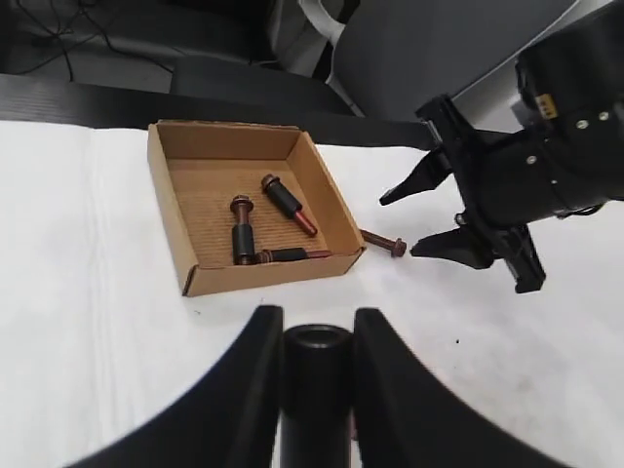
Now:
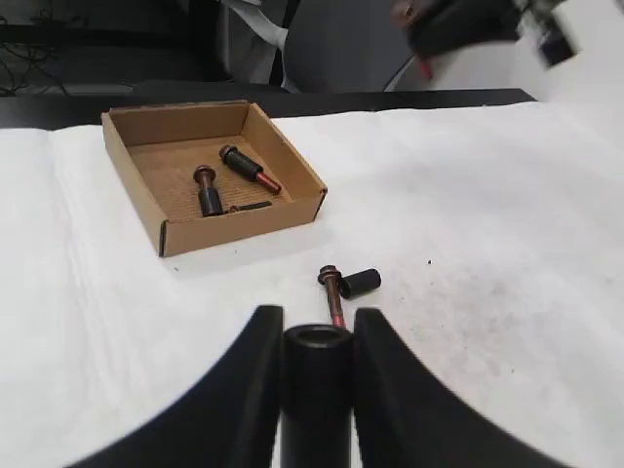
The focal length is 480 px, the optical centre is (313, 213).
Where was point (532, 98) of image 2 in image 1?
hidden
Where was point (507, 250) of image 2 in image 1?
[539, 336]
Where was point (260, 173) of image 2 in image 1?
[299, 211]
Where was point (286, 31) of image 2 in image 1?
[342, 27]
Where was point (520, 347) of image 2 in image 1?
hidden
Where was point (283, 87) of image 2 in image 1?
[327, 83]
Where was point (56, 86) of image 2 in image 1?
[100, 35]
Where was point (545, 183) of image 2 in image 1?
[587, 261]
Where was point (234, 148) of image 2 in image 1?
[277, 179]
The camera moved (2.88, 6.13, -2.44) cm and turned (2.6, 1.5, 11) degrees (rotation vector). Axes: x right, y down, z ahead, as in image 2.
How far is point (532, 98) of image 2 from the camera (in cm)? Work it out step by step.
Same point in image 1: hidden, so can't triangulate
Depth by eye ≈ 87.5 cm
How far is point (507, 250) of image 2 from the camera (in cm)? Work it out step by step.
Same point in image 1: (539, 336)
Lens distortion: small
Without the rotation = (539, 336) rotated by (-2.6, -1.5, -11) degrees = (547, 313)
Disparity in y = 313 - 250 = 63 px
Pixels from centre = 313 - 213 = 100 px
Depth = (focal length · move down - pixels from centre · move ahead) / disparity = (480 · 6.13 - 100 · (-2.44)) / 63 = (2942.4 - (-244)) / 63 = 3186.4 / 63 = 50.6 cm
